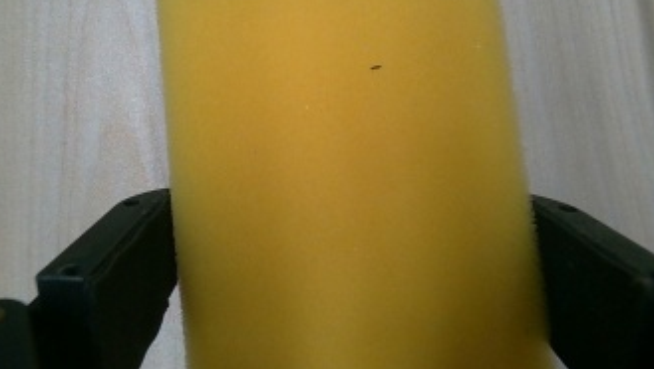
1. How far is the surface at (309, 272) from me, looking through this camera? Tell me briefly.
From the viewpoint of this photo, the surface at (309, 272) is 7.1 cm away.
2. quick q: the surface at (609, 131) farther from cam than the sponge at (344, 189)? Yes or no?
Yes
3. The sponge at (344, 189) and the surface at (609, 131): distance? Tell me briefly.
Measured point to point, the sponge at (344, 189) and the surface at (609, 131) are 9.1 cm apart.
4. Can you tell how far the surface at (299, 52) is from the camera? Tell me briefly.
Relative to the camera, the surface at (299, 52) sits at a depth of 7.2 cm.
